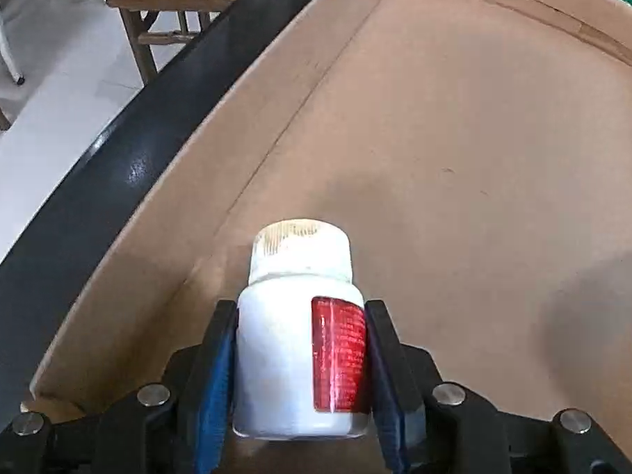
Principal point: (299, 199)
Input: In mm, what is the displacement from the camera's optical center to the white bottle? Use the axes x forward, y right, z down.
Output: (93, 0, 29)
